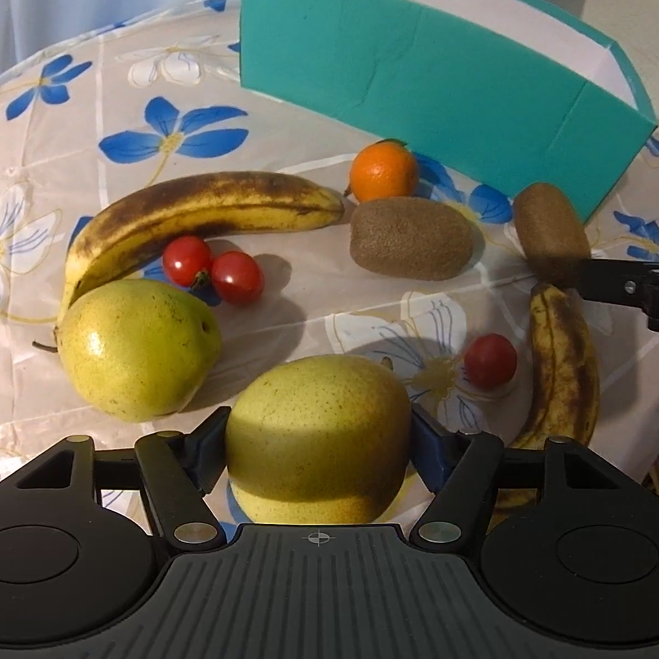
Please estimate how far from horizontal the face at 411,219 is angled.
Approximately 11 degrees.
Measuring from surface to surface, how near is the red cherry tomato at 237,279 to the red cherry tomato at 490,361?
Approximately 10.4 cm.
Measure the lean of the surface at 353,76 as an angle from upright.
Approximately 1 degree.
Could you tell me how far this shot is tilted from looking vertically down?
Approximately 26 degrees.
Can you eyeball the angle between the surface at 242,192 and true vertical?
Approximately 77 degrees.
